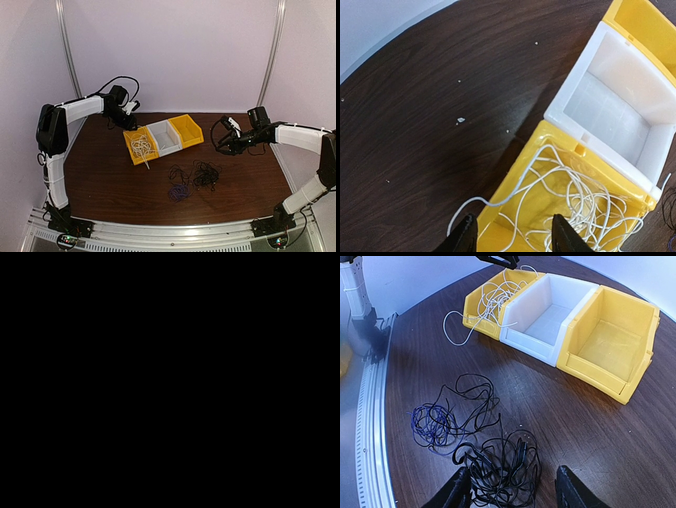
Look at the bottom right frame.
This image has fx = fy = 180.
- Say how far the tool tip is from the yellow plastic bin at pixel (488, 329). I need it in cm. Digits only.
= 29.3
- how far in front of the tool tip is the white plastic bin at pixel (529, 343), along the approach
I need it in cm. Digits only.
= 22.4
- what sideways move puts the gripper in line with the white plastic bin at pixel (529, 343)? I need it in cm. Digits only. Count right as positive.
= +2.8
